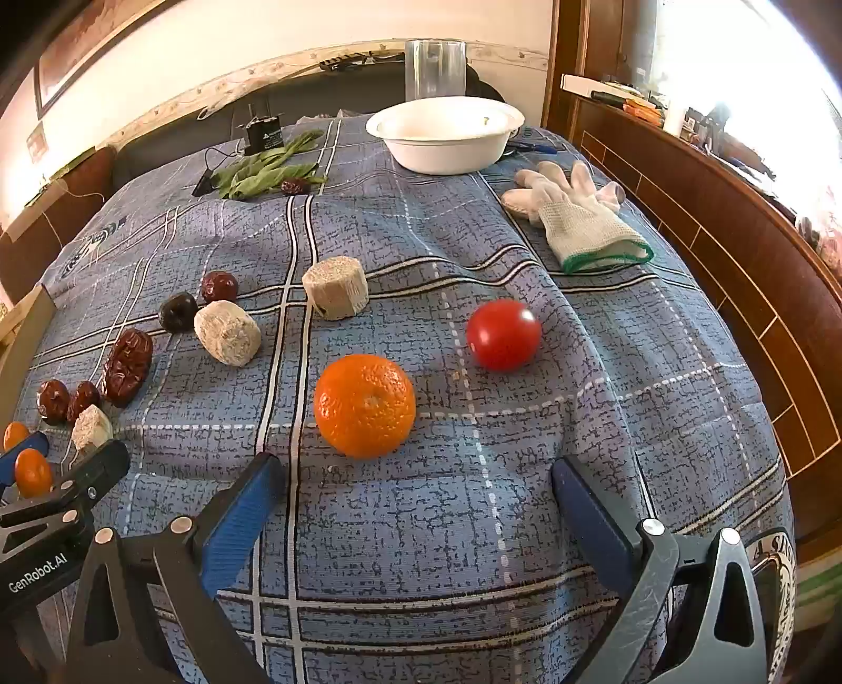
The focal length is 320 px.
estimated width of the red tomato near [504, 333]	2.9cm
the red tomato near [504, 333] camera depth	12.0cm
